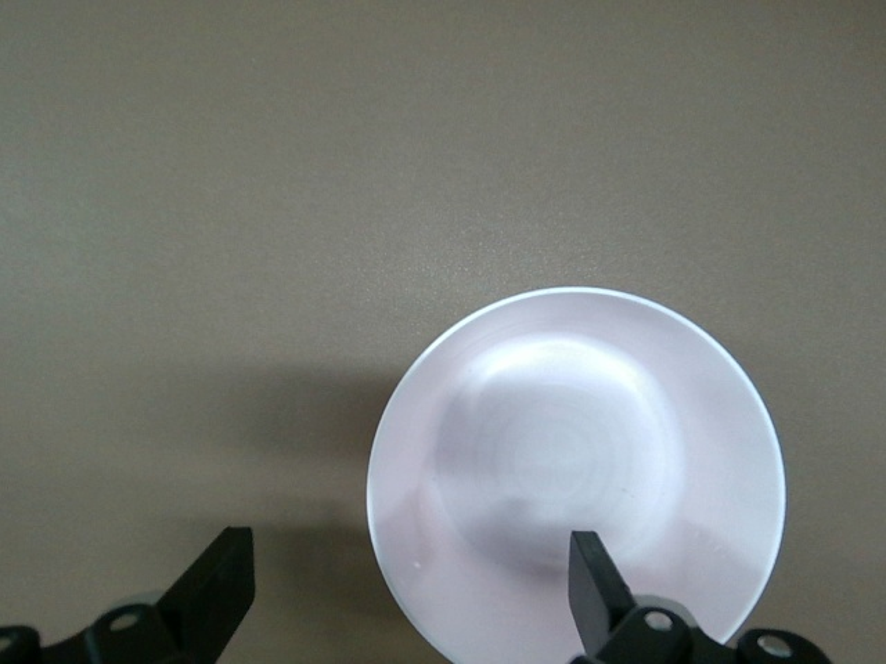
To point the jaws dead-on at the pink bowl at pixel 576,458, how much should they move horizontally and vertically in the gripper's frame?
[a] right: 0.056 m, up: 0.017 m [b] left: 0.056 m, up: 0.017 m

[a]

The pink bowl at pixel 576,458: still ahead of the fingertips after they advance 0.04 m in the direction they face?
[a] No [b] Yes

[a]

